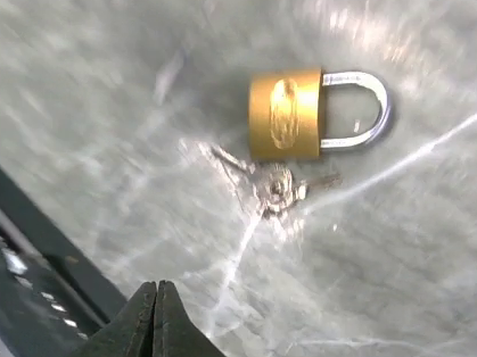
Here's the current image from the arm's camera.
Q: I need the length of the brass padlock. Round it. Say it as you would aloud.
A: Six centimetres.
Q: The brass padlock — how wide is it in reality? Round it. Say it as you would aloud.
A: Three centimetres.
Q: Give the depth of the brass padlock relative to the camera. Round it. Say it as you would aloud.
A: Nineteen centimetres.
